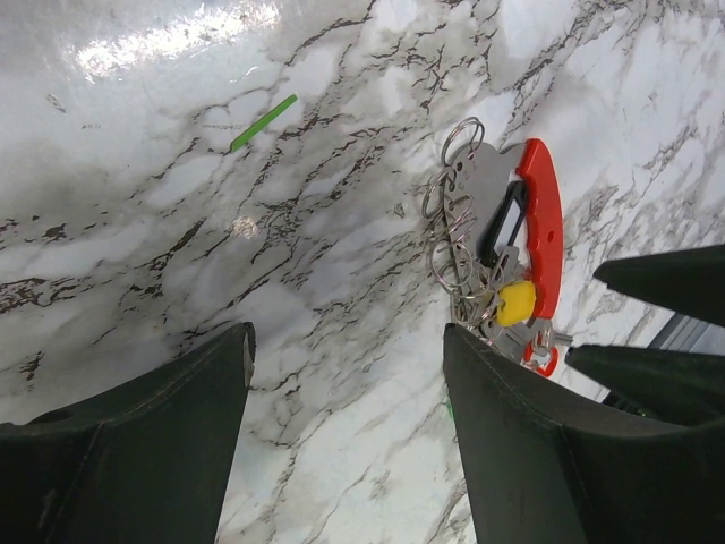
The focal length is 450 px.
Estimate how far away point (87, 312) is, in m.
0.120
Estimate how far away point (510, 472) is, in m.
0.084
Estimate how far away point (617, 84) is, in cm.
27.1
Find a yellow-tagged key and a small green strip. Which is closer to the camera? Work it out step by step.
Yellow-tagged key: pixel (517, 297), depth ≈ 24.6 cm
Small green strip: pixel (275, 112), depth ≈ 13.8 cm
Compare the depths: 13.8 < 24.6
Closer to the camera: small green strip
